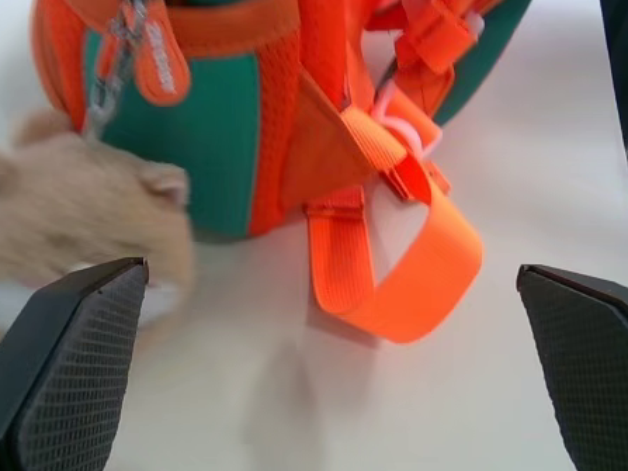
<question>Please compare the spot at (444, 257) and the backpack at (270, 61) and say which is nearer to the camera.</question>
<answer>The backpack at (270, 61) sits closer.</answer>
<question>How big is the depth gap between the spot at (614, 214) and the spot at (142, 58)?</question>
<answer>I'd say 14.1 centimeters.</answer>
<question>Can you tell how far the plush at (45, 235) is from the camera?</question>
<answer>14.2 centimeters from the camera.</answer>
